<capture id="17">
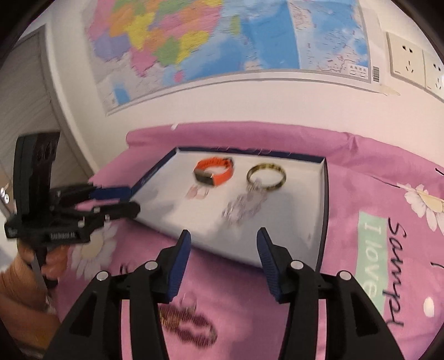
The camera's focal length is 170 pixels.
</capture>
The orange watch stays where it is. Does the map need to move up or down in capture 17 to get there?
down
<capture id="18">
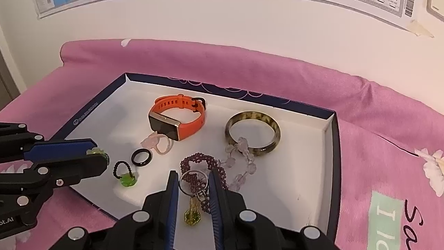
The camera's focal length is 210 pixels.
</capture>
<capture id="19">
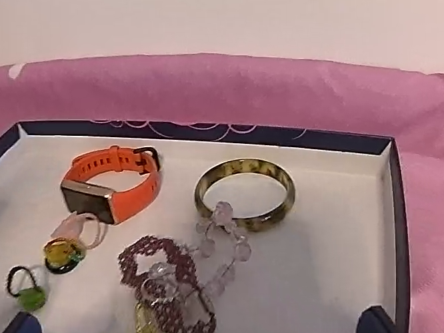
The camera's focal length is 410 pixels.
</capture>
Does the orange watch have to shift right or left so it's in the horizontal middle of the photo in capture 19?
right
